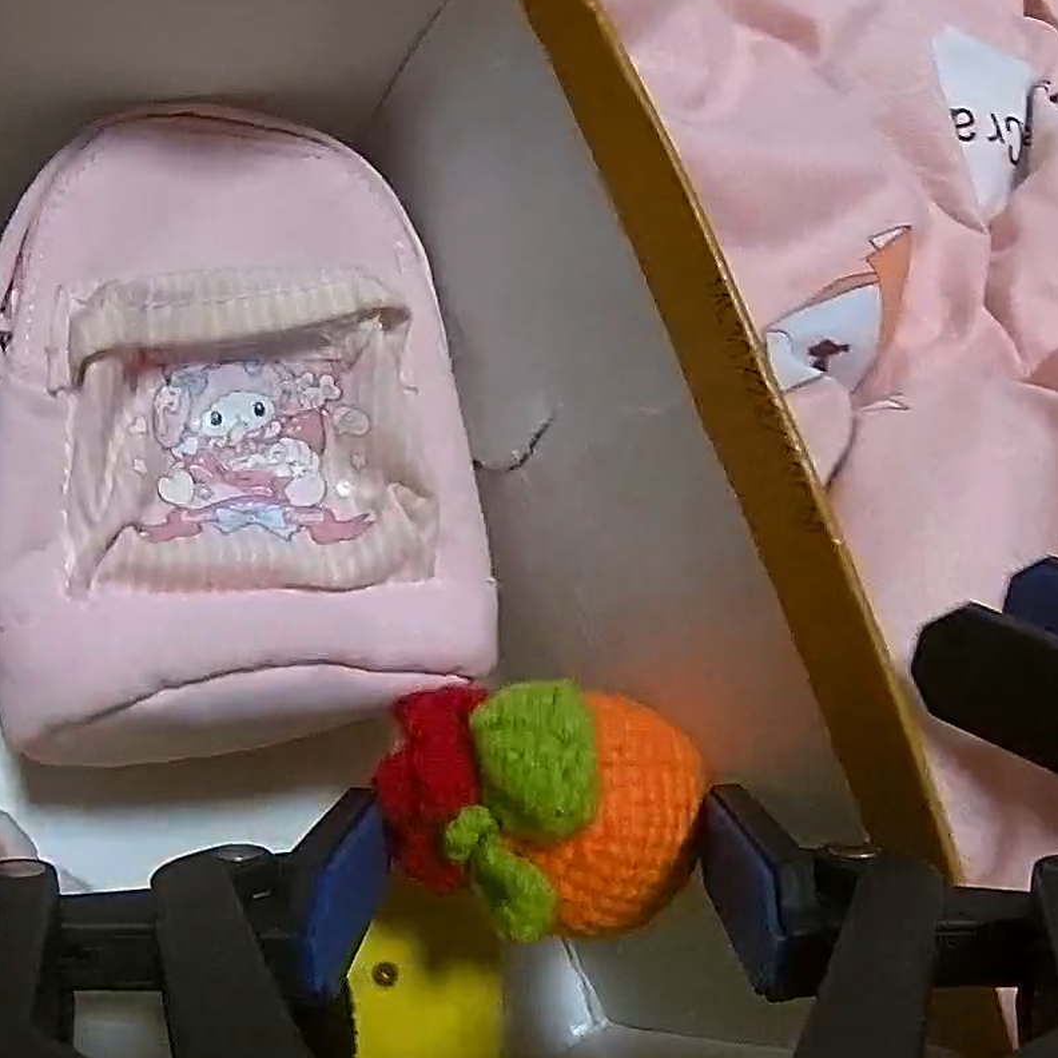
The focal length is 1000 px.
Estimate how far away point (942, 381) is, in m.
0.282
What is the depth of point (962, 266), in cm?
34.6
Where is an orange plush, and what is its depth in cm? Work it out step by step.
Pixel: (556, 798)
Edge pixels: (534, 683), (549, 933)
Apparent size = √((549 − 534)² + (933 − 683)²) = 250 px
Real size ≈ 3.6 cm
Depth = focal length × real size ÷ apparent size = 1000 × 3.6 ÷ 250 = 14.4 cm
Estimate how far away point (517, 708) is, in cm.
13.9
